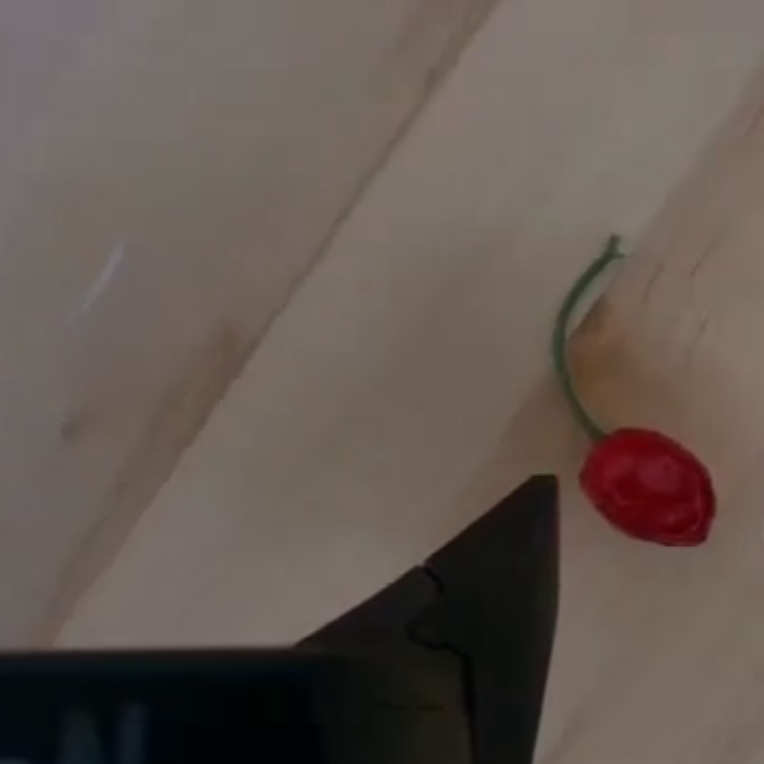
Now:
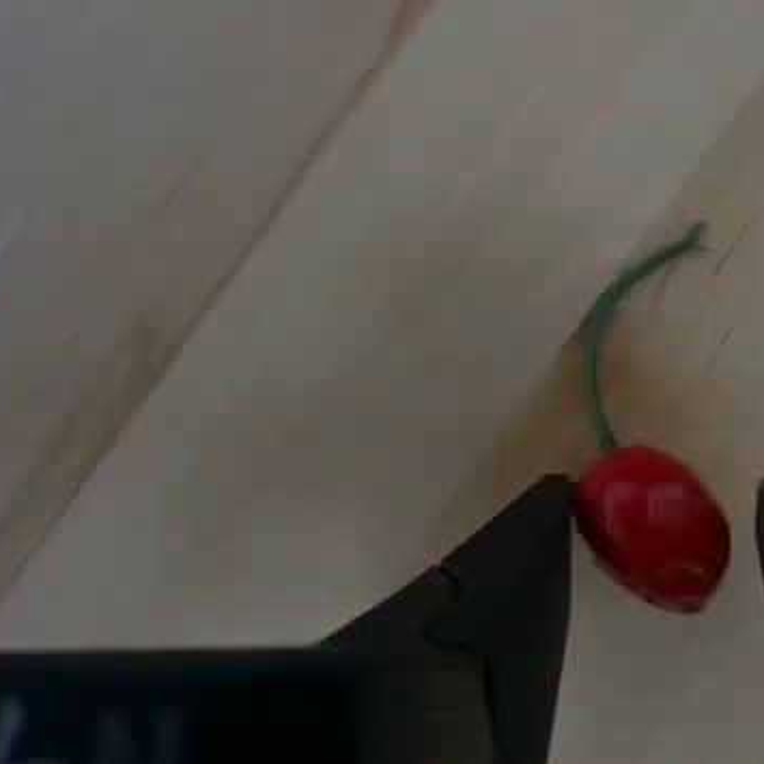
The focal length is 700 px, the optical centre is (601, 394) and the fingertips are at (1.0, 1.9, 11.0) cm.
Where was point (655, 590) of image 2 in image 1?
[650, 534]
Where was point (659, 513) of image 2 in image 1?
[650, 477]
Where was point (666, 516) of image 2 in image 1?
[656, 479]
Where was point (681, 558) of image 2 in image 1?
[672, 509]
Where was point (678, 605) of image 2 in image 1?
[673, 543]
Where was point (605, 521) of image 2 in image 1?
[604, 488]
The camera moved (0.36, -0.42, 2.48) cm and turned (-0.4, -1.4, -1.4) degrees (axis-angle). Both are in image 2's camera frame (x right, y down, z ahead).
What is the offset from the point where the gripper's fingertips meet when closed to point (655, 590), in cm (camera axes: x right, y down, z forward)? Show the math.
Match in image 1: (650, 534)
Lens distortion: small
Without the rotation = (650, 534) rotated by (0.4, 1.4, 1.4) degrees = (664, 531)
Parallax in y = 531 − 590 = -59 px
Pixels from centre = 531 − 394 = 137 px
Depth = (focal length × move down − pixels from centre × move ahead) ÷ parallax = (700 × (-0.42) − 137 × 2.48) ÷ (-59) = (-294 − 339.76) ÷ (-59) = -633.76 ÷ (-59) = 10.7 cm
Right of the camera = (x − centre x) × depth ÷ focal length = (655 − 601) × 10.7 ÷ 700 = 0.8 cm
Down from the camera = (y − centre y) × depth ÷ focal length = (590 − 394) × 10.7 ÷ 700 = 3.0 cm
From the fingertips = (right, down, depth) − fingertips = (0.8, 3.0, 10.7) − (1.0, 1.9, 11.0) = (-0.2, 1.1, -0.3) cm
If I closed now, would that point be between the fingertips? yes
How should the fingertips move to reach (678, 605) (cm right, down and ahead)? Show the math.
Match in image 1: (673, 543)
Lens distortion: small
Without the rotation = (673, 543) rotated by (0.4, 1.4, 1.4) degrees = (687, 540)
Parallax in y = 540 − 605 = -65 px
Pixels from centre = 540 − 394 = 146 px
Depth = (focal length × move down − pixels from centre × move ahead) ÷ parallax = (700 × (-0.42) − 146 × 2.48) ÷ (-65) = (-294 − 362.08) ÷ (-65) = -656.08 ÷ (-65) = 10.1 cm
Right of the camera = (x − centre x) × depth ÷ focal length = (678 − 601) × 10.1 ÷ 700 = 1.1 cm
Down from the camera = (y − centre y) × depth ÷ focal length = (605 − 394) × 10.1 ÷ 700 = 3.0 cm
From the fingertips = (right, down, depth) − fingertips = (1.1, 3.0, 10.1) − (1.0, 1.9, 11.0) = (0.1, 1.1, -0.9) cm
If I closed now, would that point be between the fingertips? yes
